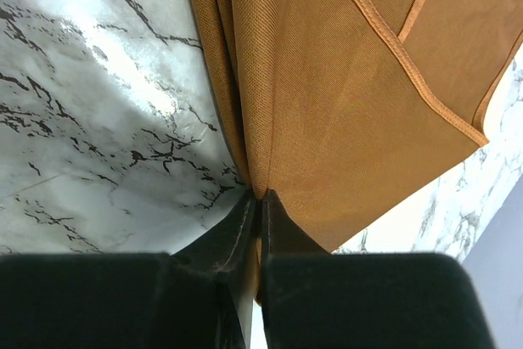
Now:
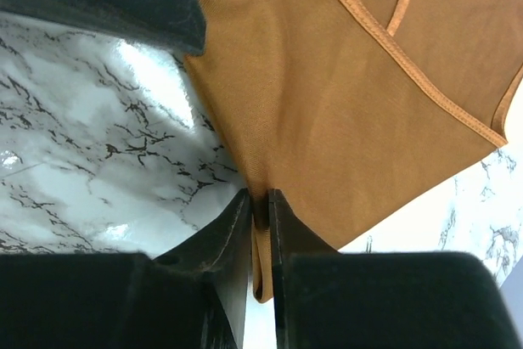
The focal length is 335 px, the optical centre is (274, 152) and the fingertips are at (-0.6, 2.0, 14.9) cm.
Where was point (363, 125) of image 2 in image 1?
[366, 129]
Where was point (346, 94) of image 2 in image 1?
[355, 99]
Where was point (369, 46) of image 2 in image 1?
[381, 51]
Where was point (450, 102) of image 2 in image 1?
[441, 104]
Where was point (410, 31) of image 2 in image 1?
[417, 37]
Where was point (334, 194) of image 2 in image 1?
[335, 196]
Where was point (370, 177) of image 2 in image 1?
[368, 179]
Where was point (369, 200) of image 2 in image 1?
[366, 201]
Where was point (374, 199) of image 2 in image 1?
[370, 200]
